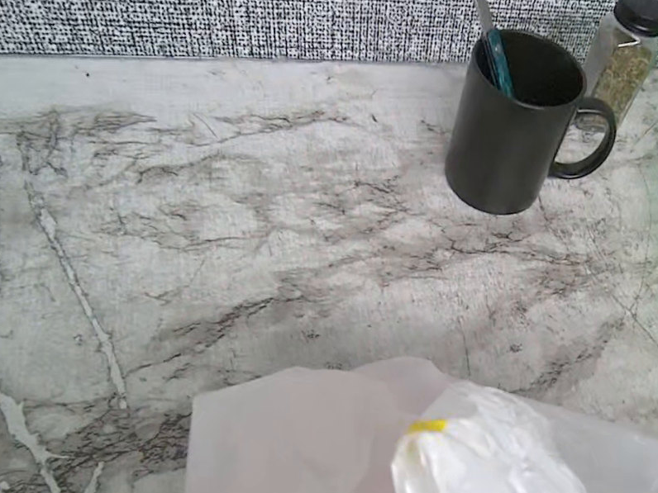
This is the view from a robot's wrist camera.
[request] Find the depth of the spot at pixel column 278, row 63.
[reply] 491 mm.
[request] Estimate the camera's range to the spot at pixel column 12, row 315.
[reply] 348 mm.
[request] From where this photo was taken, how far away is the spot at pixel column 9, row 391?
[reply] 323 mm.
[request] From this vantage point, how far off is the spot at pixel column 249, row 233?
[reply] 389 mm.
